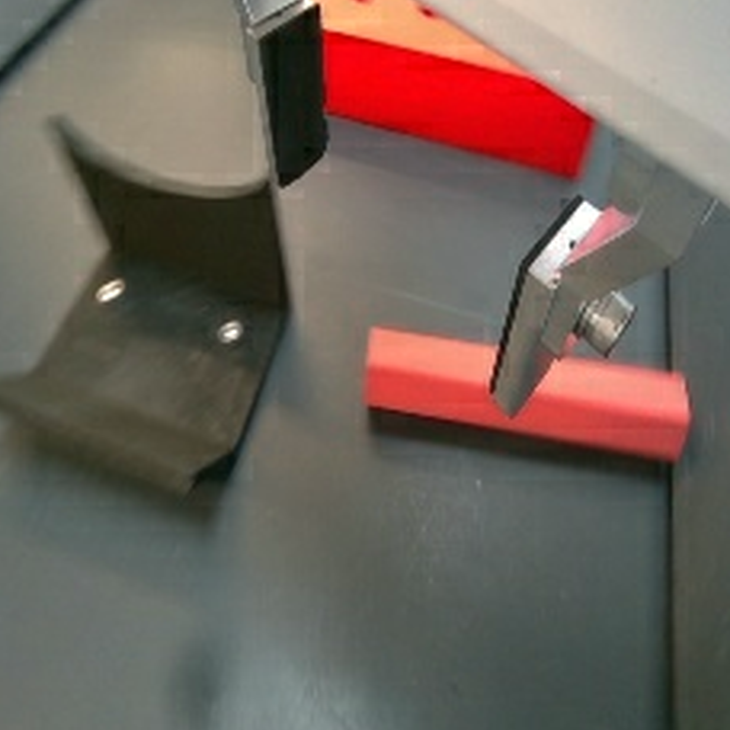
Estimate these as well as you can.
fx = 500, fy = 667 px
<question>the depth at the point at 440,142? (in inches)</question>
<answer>Estimated at 14 in.</answer>
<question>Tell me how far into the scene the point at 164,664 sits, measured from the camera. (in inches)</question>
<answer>I'd estimate 8 in.</answer>
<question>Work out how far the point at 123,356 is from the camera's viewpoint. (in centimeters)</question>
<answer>Around 27 cm.</answer>
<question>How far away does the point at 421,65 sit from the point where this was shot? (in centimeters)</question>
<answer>32 cm, roughly.</answer>
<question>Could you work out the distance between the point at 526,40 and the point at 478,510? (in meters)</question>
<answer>Roughly 0.19 m.</answer>
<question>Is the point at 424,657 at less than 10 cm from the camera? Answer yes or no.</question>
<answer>No.</answer>
